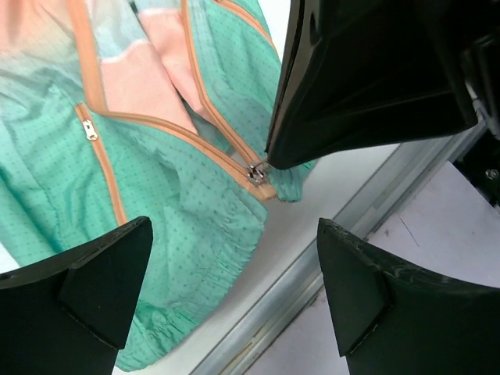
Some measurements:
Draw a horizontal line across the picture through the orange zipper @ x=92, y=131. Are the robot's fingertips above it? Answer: no
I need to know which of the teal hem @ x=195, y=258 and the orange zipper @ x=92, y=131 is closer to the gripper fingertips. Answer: teal hem
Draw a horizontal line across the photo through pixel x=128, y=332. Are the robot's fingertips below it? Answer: no
